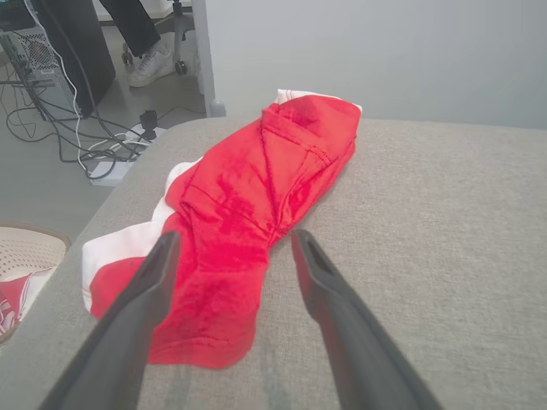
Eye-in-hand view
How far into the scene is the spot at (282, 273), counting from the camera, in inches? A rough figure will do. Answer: 8 in
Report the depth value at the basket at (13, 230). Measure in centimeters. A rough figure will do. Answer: 52 cm
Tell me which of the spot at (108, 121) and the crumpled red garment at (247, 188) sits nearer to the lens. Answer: the crumpled red garment at (247, 188)
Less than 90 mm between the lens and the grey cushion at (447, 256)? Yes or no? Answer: no
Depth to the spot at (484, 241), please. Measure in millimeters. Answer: 225 mm
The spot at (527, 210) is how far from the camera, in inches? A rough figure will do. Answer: 10 in
